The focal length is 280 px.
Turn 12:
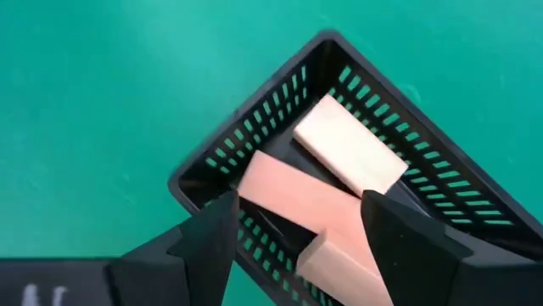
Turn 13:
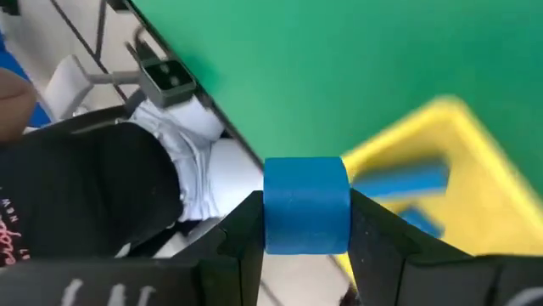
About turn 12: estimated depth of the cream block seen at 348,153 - 15.2cm
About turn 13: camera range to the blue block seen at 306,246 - 9.2cm
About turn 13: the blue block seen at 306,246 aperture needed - 2.8cm
